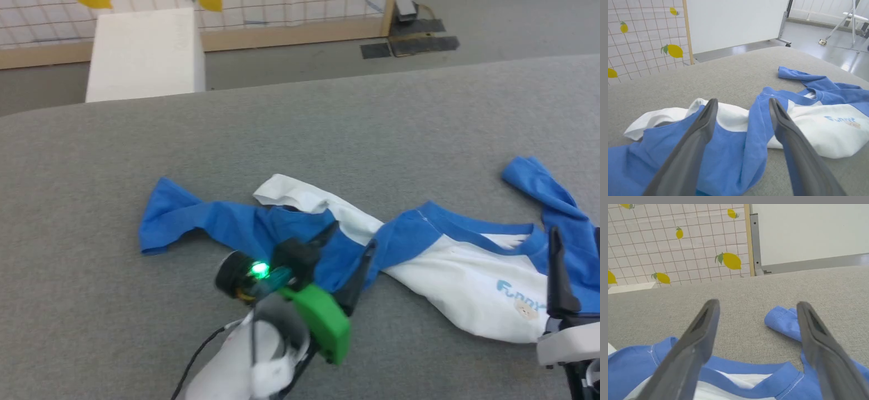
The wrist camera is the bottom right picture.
What's the 3D distance the spot at pixel column 835, row 227 to the sleeve @ column 781, row 319 in inches?
Answer: 40.2 inches
Which one is farther, camera-wise: the blue neckband @ column 751, row 370 or the sleeve @ column 781, row 319?
Answer: the sleeve
Need depth of the spot at pixel column 649, row 313 from the camera. Use inches.
Answer: 14.1 inches
Need the closer of the spot at pixel column 655, row 248 and the spot at pixel column 652, row 366 to the camera.
Answer: the spot at pixel column 652, row 366
